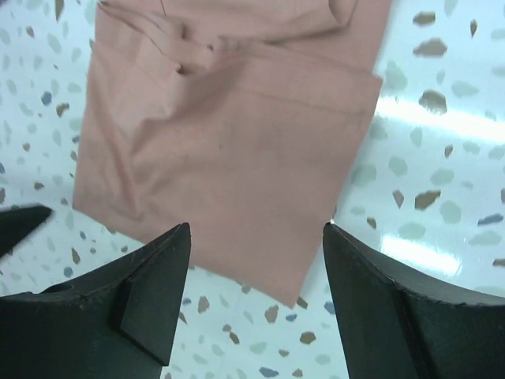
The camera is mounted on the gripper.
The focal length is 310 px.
**Lateral offset, tool tip to the pink cloth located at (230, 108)?**
Left by 23 mm

**What forward advance puts the fingertips level with the pink cloth?**
144 mm

